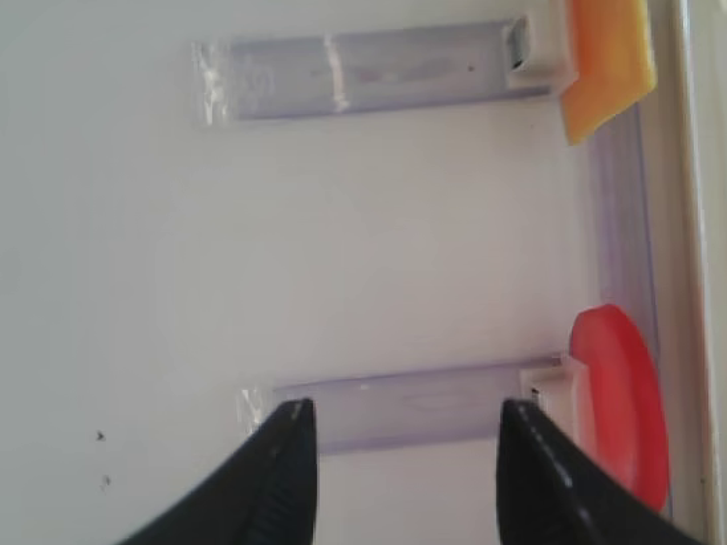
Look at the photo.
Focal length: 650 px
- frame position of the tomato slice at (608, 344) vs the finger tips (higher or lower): Higher
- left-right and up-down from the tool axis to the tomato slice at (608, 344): Right: 7.2cm; down: 3.7cm
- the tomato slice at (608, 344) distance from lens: 23.2cm
